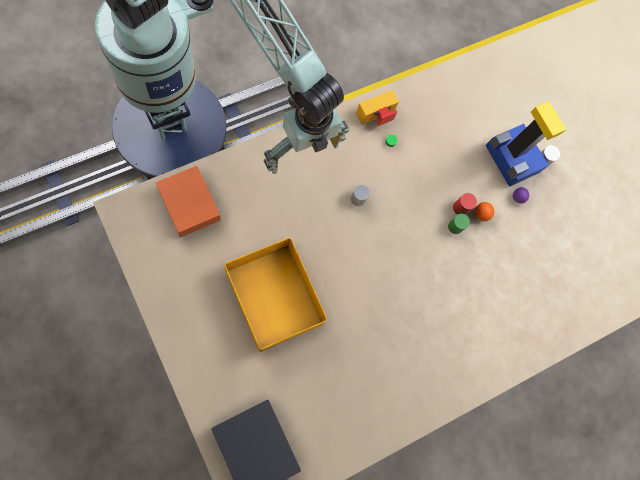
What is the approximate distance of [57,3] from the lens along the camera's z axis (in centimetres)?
303.2

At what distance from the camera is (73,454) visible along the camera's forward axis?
2.525 metres

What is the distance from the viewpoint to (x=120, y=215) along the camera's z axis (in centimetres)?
191.1

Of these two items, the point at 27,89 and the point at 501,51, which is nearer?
the point at 501,51

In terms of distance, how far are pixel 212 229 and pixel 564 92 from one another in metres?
1.368

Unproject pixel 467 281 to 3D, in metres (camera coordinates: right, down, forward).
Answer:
(0.485, 0.136, 1.992)

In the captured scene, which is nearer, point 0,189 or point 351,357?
point 351,357

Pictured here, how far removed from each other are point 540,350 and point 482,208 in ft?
1.628

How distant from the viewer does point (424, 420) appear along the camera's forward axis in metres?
1.863

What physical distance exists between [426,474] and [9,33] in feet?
9.396

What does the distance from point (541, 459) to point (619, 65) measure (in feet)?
5.645

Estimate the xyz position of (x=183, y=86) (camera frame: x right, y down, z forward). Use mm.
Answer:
(-487, -548, 2162)

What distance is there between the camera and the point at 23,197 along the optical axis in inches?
109.00

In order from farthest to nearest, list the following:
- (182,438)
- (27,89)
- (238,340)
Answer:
(27,89), (182,438), (238,340)

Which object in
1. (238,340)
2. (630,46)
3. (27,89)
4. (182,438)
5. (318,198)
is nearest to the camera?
(238,340)

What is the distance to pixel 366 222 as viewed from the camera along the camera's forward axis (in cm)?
200.2

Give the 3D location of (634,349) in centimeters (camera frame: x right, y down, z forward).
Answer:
(152.2, 53.0, 293.3)

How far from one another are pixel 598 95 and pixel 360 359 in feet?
4.338

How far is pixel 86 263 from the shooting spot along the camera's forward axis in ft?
8.949

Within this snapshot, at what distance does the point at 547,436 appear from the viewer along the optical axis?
109.34 inches

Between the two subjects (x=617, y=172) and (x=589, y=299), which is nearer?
(x=589, y=299)

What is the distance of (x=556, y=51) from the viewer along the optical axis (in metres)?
2.260

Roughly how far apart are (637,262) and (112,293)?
211.9cm
